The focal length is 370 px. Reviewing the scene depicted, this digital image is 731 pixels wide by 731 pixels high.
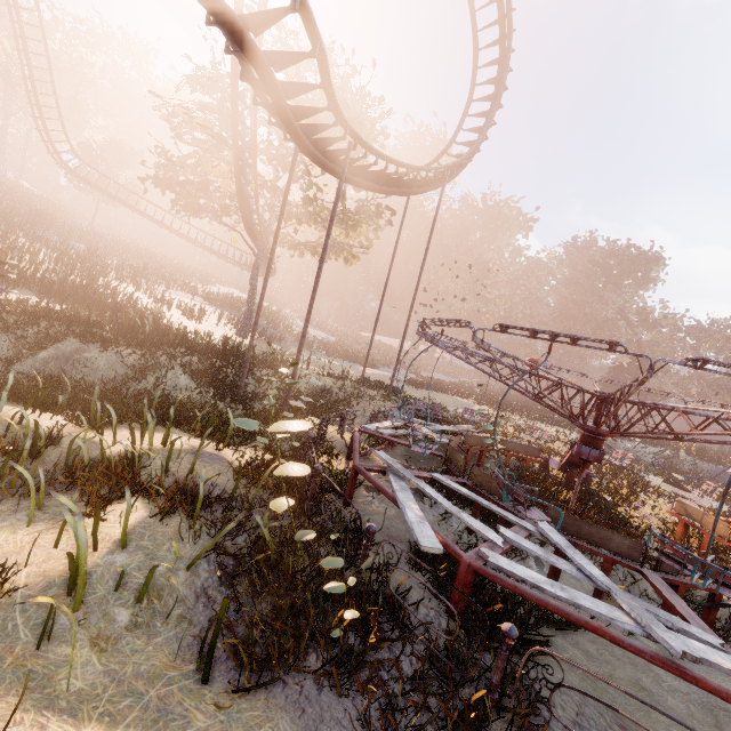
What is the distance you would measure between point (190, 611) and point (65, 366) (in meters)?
10.3

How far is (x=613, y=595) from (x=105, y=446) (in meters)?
9.40

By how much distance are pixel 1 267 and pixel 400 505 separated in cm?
2103

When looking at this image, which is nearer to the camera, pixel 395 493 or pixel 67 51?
pixel 395 493

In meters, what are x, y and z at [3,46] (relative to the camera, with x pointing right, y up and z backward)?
(-38.42, 33.93, -38.84)

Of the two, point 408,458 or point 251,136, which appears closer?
point 408,458

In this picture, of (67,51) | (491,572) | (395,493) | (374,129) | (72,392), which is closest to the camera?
(491,572)

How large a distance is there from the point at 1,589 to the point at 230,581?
2311mm

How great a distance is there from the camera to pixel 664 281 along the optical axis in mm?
55406

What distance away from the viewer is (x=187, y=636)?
416 cm

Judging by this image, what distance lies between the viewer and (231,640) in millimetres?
4043

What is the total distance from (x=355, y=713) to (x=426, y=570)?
2836mm

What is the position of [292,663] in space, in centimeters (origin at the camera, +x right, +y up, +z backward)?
(-73, -301, -370)

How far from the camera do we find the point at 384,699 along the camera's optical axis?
3.67 metres

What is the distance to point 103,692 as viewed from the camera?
3184 mm

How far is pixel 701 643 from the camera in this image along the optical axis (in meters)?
4.30

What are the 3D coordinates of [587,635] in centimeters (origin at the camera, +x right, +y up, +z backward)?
(365, -444, -600)

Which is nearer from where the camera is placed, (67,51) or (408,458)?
(408,458)

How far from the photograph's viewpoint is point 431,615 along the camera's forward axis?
16.1 feet

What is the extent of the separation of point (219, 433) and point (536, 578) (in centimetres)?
780

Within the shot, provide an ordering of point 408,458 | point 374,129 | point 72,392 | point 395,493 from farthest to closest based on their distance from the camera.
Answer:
1. point 374,129
2. point 408,458
3. point 72,392
4. point 395,493

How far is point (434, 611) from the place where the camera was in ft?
15.1

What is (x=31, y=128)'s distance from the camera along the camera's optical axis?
53312mm
